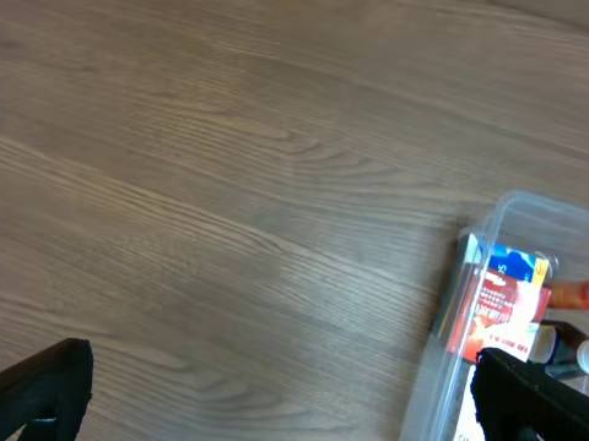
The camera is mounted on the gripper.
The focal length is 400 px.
Prompt: Lateral offset direction of the container at pixel (556, 211) relative to the TCP: left or right?
Response: Right

Prompt: Along the approach axis, how far is the container at pixel (556, 211) ahead of the jaws?
Response: ~24.8 cm

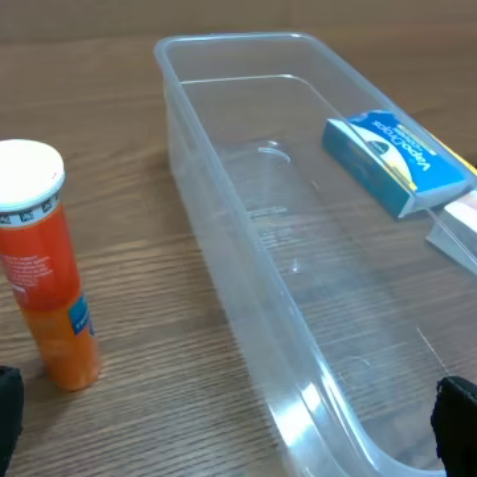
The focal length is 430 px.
Prompt: Lateral offset direction of the orange tube at pixel (37, 266) relative to the TCP: left or right?
Response: Left

Prompt: Along the approach axis, how far is the orange tube at pixel (37, 266) ahead of the jaws?
Response: ~6.5 cm

